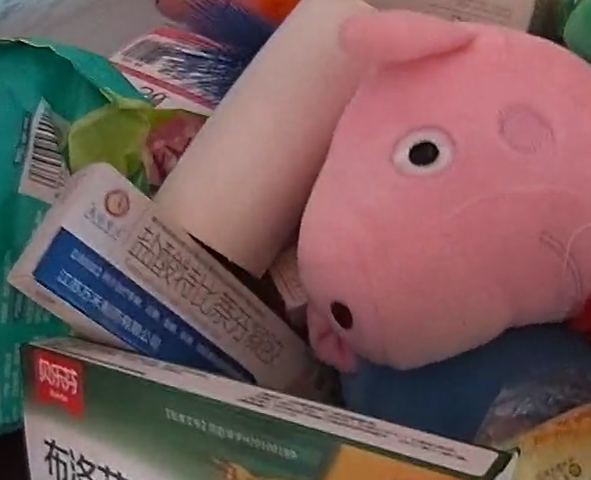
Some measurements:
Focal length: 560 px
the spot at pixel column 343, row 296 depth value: 138 mm
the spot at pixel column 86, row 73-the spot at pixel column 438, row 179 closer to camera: The spot at pixel column 438, row 179
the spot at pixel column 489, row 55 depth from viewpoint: 141 mm
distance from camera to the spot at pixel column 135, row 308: 154 mm
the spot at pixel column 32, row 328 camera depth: 174 mm
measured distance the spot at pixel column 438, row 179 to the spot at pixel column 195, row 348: 88 mm
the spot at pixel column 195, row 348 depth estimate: 168 mm
